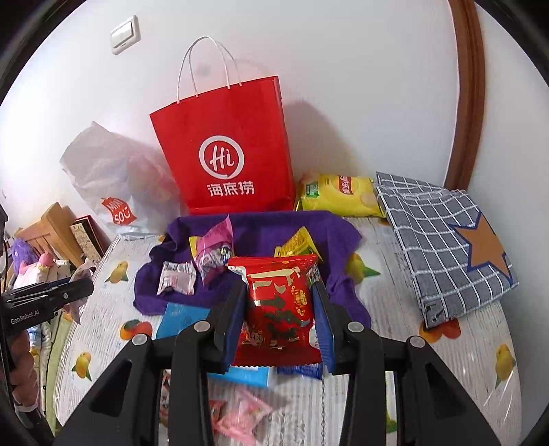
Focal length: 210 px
Input: Is it the point at column 448, row 138 or the point at column 147, row 77 that's farther from the camera?
Output: The point at column 448, row 138 is the more distant one.
Input: the depth at the point at column 297, row 209? I need it in mm.
Output: Roughly 413 millimeters from the viewpoint.
Input: what depth is the point at column 352, row 262 at
I need it in mm.
Output: 334 millimeters, roughly.
